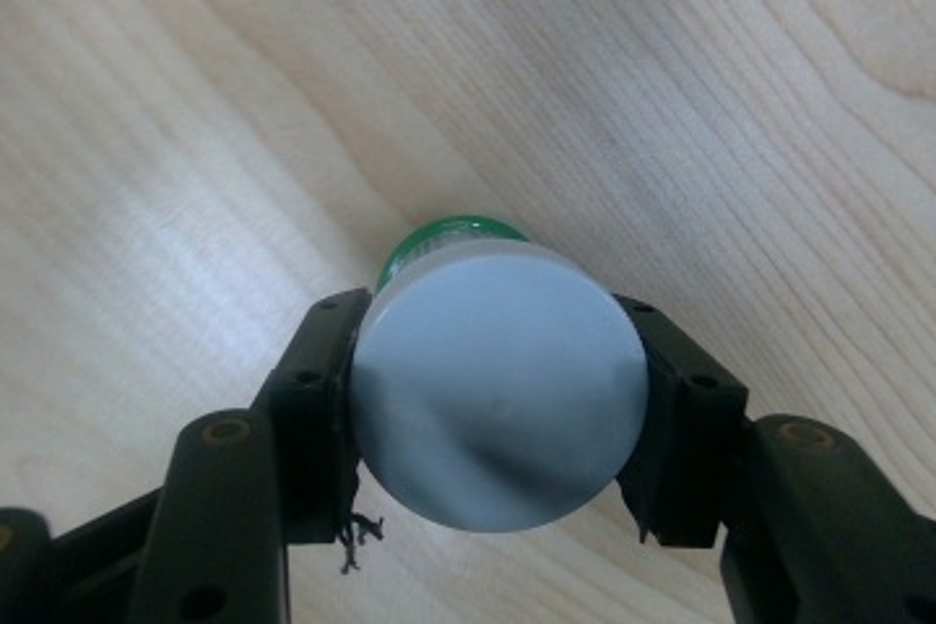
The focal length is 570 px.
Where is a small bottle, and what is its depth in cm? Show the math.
Location: (500, 388)
Opposite edges: (352, 386), (646, 386)
Size in the image = 646 - 352 = 294 px
Actual size ≈ 4.1 cm
Depth = focal length · actual size / size in the image = 570 · 4.1 / 294 = 7.9 cm
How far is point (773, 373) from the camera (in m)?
0.147
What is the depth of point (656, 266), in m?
0.137
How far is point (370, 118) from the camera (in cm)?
12.5
